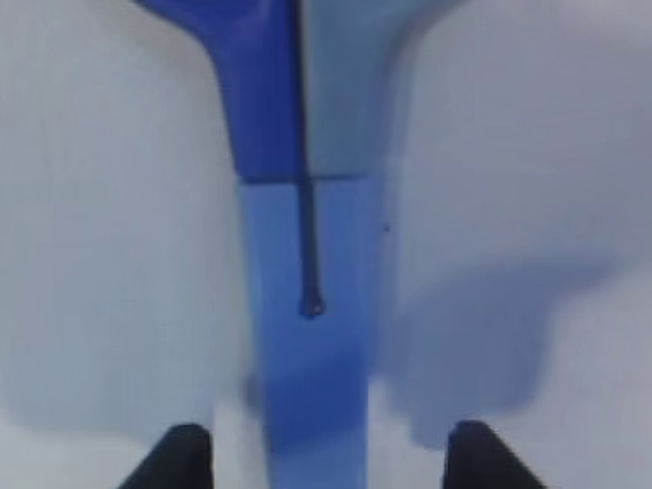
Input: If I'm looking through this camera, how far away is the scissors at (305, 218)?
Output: ~116 mm
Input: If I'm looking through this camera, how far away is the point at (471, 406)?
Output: ~135 mm
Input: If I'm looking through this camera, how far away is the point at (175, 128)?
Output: ~119 mm
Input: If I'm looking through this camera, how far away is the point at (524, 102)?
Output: ~121 mm
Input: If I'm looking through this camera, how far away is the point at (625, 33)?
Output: ~119 mm
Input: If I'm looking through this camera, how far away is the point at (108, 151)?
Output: ~120 mm
